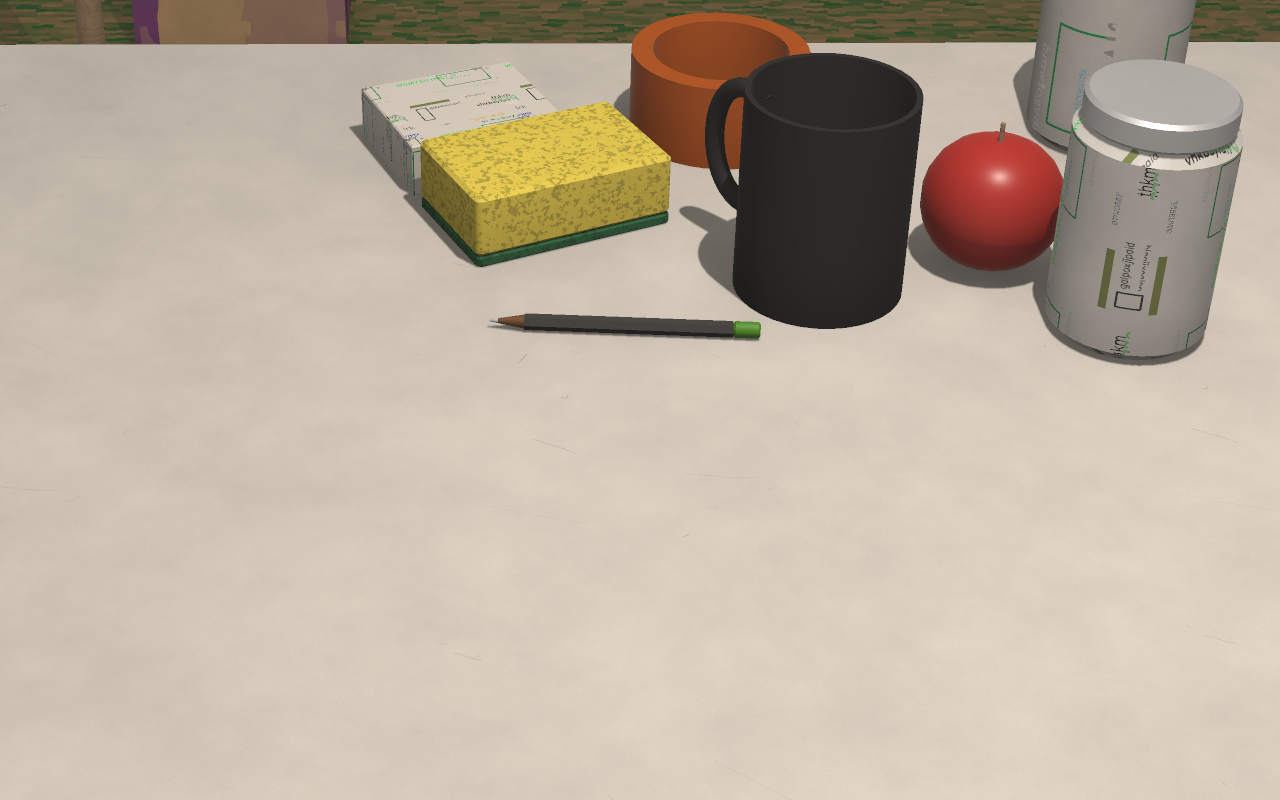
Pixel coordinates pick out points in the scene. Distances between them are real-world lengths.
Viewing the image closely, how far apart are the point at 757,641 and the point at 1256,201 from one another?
475 mm

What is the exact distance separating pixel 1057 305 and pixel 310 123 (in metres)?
0.437

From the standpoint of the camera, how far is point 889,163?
1.053m

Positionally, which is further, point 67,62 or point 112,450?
point 67,62

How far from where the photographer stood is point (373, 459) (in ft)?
3.256

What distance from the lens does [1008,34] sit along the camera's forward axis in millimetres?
2931

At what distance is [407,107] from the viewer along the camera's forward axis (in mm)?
1213

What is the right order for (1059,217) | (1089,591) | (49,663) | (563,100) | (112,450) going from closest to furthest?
(49,663) < (1089,591) < (112,450) < (1059,217) < (563,100)

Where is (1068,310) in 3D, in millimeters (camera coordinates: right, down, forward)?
(206, -43, 1079)

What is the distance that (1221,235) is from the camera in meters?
1.056

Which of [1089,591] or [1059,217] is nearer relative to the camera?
[1089,591]

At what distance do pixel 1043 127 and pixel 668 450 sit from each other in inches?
14.72

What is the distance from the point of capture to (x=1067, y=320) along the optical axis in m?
1.081

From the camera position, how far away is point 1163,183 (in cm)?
102.0

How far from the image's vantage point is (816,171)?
1.048m

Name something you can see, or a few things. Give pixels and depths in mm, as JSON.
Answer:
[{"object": "pencil", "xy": [633, 325], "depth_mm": 1081}, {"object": "sponge", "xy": [544, 183], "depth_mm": 1127}]

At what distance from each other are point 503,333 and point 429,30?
186.8 cm

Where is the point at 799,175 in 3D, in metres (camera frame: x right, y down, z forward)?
(0.075, -0.105, 1.052)
